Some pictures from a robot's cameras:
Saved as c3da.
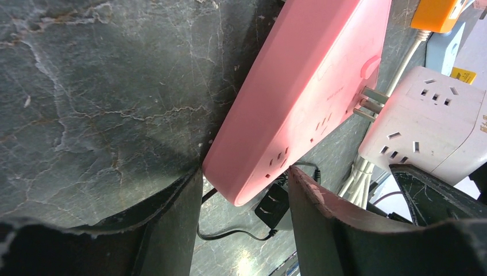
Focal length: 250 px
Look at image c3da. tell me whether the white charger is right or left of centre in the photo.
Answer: right
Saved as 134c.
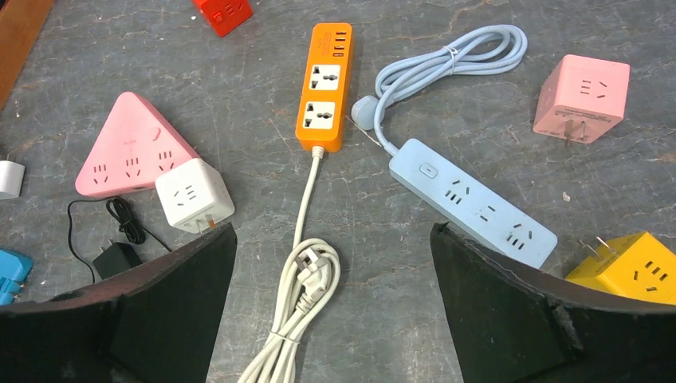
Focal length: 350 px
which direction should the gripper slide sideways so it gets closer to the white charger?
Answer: left
